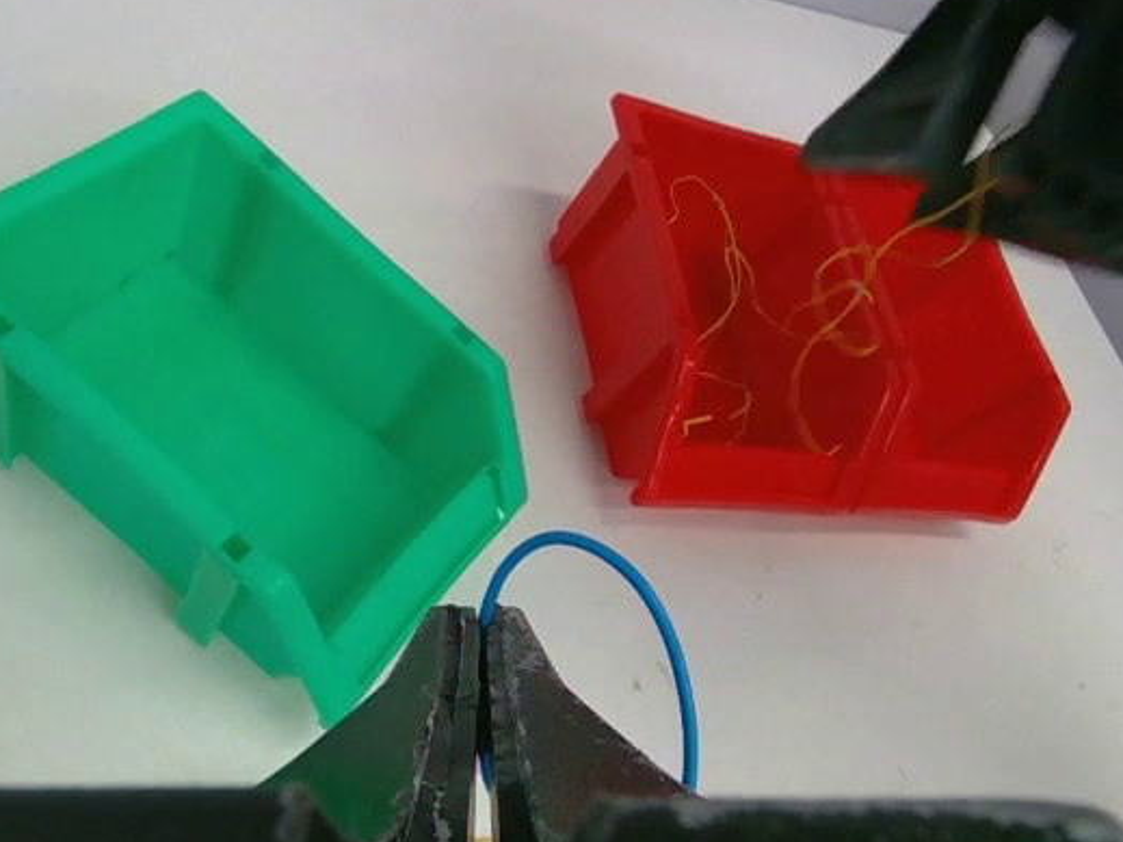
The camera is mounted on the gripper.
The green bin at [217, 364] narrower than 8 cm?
no

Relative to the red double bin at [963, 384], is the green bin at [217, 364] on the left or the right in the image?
left

